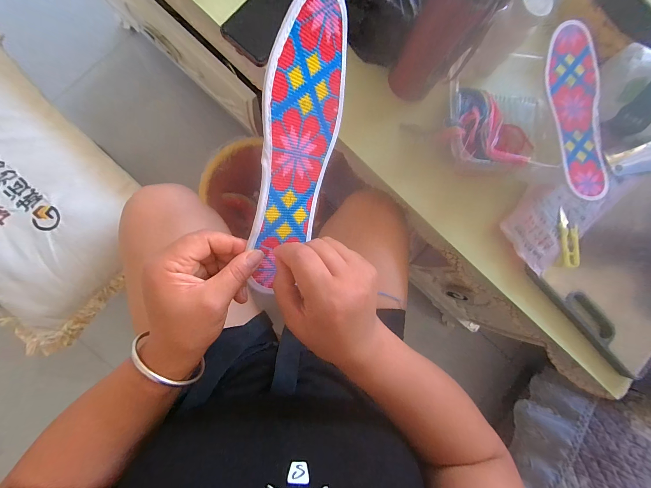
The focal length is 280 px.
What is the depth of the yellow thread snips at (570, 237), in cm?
42.4
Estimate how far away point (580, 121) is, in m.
0.39
